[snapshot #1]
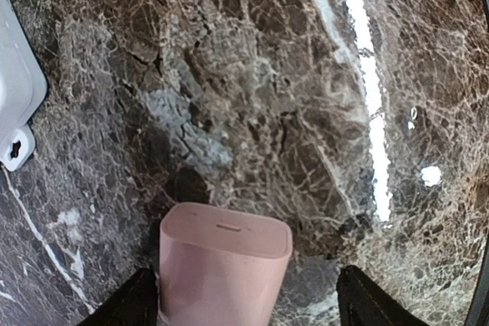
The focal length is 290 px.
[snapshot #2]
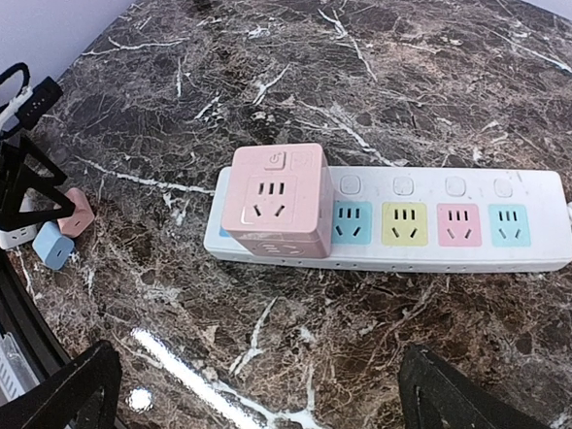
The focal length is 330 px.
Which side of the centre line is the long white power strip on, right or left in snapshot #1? left
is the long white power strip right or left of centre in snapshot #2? right
